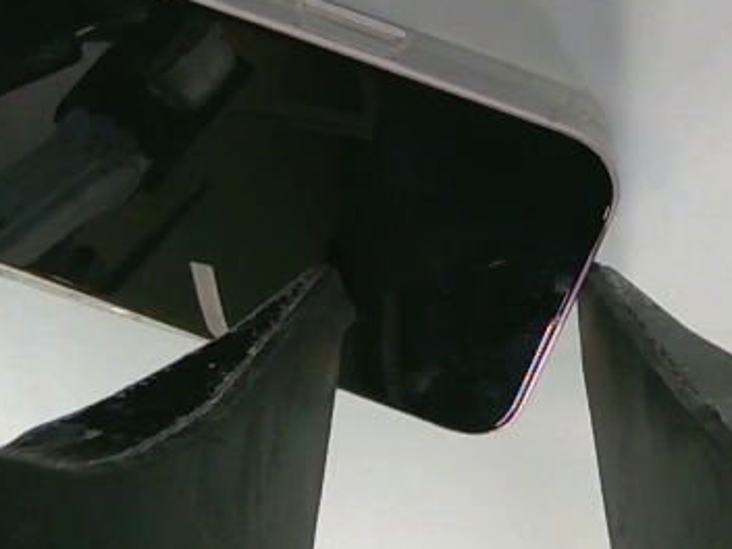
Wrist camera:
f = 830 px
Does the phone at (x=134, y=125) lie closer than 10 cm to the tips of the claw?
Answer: yes
